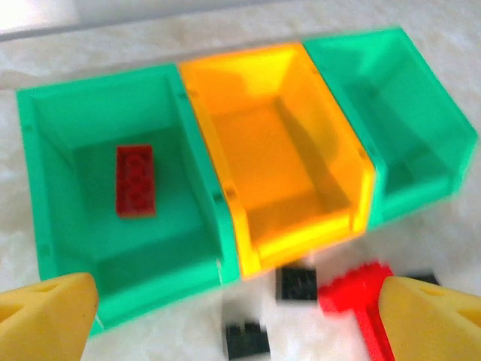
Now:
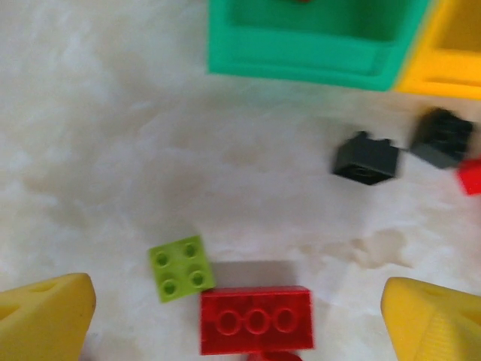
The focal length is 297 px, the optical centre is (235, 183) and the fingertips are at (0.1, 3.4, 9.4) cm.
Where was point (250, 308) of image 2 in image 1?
out of view
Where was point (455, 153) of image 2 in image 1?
[310, 296]
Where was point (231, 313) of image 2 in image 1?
out of view
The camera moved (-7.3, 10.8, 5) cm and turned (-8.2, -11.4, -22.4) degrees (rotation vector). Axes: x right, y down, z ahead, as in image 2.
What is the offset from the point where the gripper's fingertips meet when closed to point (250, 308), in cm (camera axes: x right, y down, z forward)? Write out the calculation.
Match in image 1: out of view, so can't triangulate
Depth ≈ 16.7 cm
Right of the camera = (x - centre x) · depth / focal length = (250 - 235) · 16.7 / 297 = 0.8 cm
Down from the camera = (y - centre y) · depth / focal length = (308 - 183) · 16.7 / 297 = 7.0 cm
From the fingertips = (right, down, depth) - fingertips = (0.8, 7.0, 16.7) - (0.1, 3.4, 9.4) = (0.7, 3.6, 7.3) cm
Between the fingers? no
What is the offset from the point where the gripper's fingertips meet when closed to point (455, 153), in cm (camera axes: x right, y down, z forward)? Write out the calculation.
Match in image 1: (310, 296)
Lens distortion: small
Without the rotation = (310, 296) rotated by (8.2, 11.4, 22.4) degrees = (327, 286)
Shift in y = 286 - 153 = 133 px
Pixels from centre = 286 - 183 = 103 px
Depth = (focal length · move down - pixels from centre · move ahead) / shift = (297 · 10.8 - 103 · 5) / 133 = (3207.6 - 515) / 133 = 2692.6 / 133 = 20.2 cm
Right of the camera ≈ 15.2 cm
Down from the camera ≈ -2.0 cm
From the fingertips = (right, down, depth) - fingertips = (15.2, -2.0, 20.2) - (0.1, 3.4, 9.4) = (15.1, -5.4, 10.8) cm
Between the fingers? no
